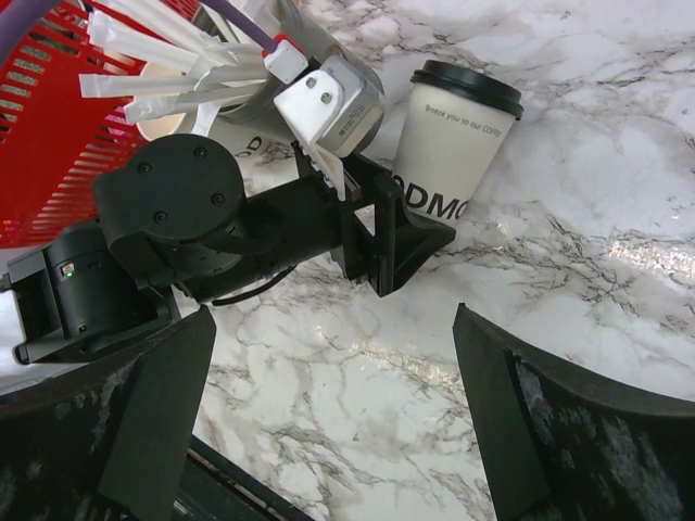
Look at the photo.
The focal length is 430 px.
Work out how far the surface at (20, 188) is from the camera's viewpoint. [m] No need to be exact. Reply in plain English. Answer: The depth of the surface at (20, 188) is 0.50 m.
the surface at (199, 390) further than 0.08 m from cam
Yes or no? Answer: yes
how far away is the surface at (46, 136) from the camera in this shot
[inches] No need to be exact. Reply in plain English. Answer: The surface at (46, 136) appears at a camera distance of 18 in.
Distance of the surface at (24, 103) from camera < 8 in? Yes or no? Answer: no
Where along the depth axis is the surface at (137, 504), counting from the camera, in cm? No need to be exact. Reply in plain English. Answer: Looking through the camera, the surface at (137, 504) is about 9 cm away.
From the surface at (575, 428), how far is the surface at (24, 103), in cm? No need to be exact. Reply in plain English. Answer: A string stretched from the surface at (575, 428) to the surface at (24, 103) would measure 52 cm.
